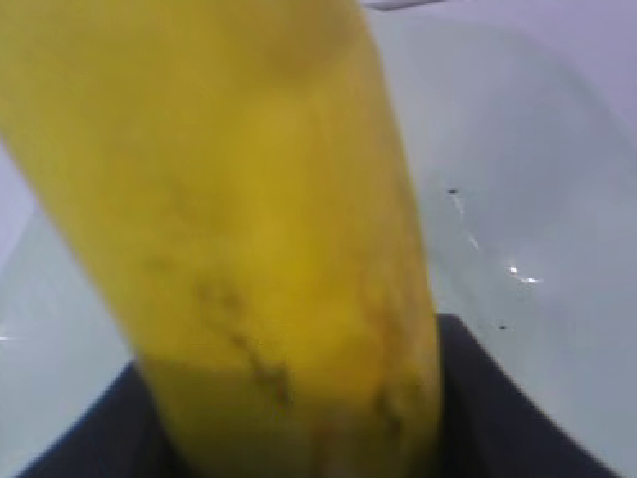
Out of point column 459, row 159 and point column 478, row 468, which is closer in?
Point column 478, row 468.
Out of point column 521, row 401 and point column 13, row 295, which is closer in?
Point column 521, row 401.
What is the distance between the camera and point column 462, row 48 (inches)?
Approximately 10.6 inches.
